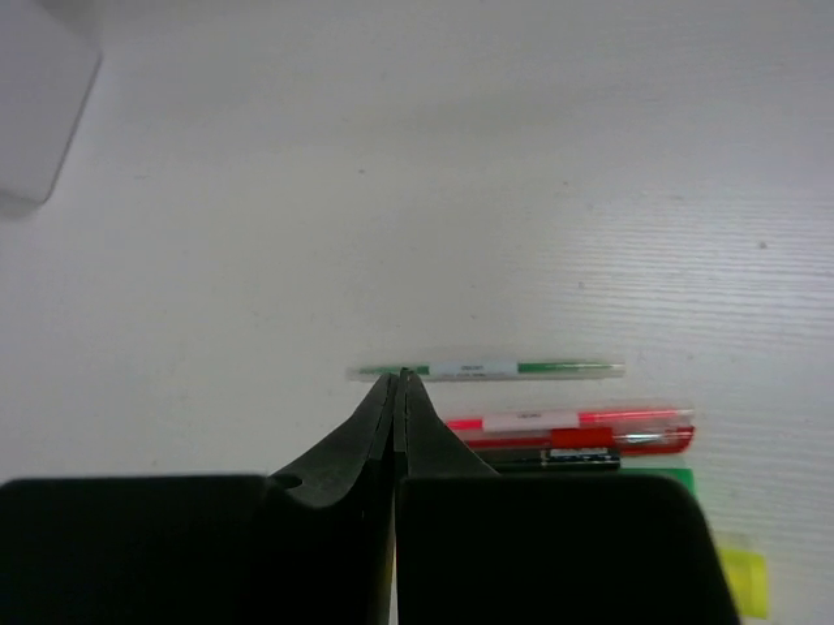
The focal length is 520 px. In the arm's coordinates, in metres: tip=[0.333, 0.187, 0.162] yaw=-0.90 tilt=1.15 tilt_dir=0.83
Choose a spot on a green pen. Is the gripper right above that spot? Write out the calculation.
Green pen: pixel (493, 367)
Going straight down, the gripper lands at: (496, 410)
Error right in the picture: about -0.001 m
Error up in the picture: about 0.023 m
Picture right, in the arm's axes = (cos(yaw), sin(yaw)) = (cos(-0.90), sin(-0.90)) = (0.622, -0.783)
Picture up, in the arm's axes = (-sin(yaw), cos(yaw)) = (0.783, 0.622)
Move = error right * picture right + error up * picture up = -0.001 * (0.622, -0.783) + 0.023 * (0.783, 0.622) = (0.017, 0.015) m
New position = tip + move = (0.333, 0.187) + (0.017, 0.015) = (0.350, 0.202) m
Length of the move = sqrt(0.017^2 + 0.015^2) = 0.023 m
Lined up (within 0.02 m)? 0.023 >= 0.02, so no
